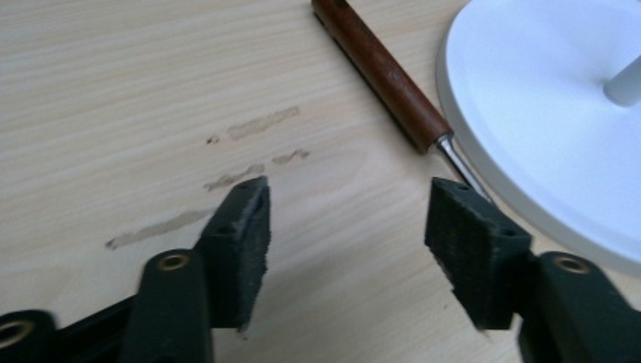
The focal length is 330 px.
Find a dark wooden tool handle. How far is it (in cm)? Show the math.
Position in the image: (414, 112)
Endpoints: (366, 78), (392, 58)
Apparent size = √((392 - 366)² + (78 - 58)²) = 33 px
Actual size ≈ 1.7 cm
Distance from the camera = focal length × actual size / apparent size = 330 × 1.7 / 33 = 17.0 cm
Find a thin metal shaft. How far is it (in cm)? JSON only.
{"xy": [443, 142], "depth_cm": 15.4}
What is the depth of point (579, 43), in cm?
20.6
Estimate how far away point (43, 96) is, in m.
0.162
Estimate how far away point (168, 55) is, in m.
0.181
